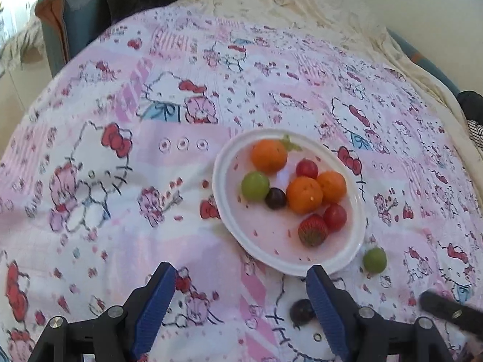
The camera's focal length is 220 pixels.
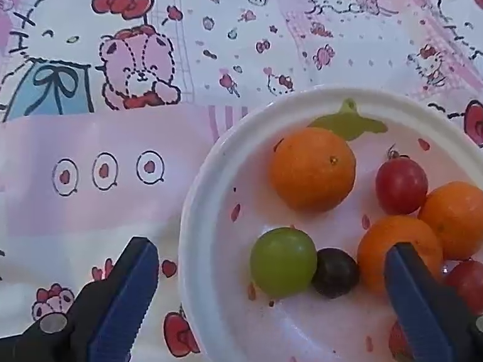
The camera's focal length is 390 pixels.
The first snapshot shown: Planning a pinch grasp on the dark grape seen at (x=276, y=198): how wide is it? 2.6cm.
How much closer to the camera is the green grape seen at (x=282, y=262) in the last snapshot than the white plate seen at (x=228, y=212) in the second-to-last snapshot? 4.5cm.
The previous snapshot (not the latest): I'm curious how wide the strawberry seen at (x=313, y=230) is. 3.3cm.
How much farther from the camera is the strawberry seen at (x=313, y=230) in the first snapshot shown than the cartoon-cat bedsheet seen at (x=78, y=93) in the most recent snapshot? 3.8cm.
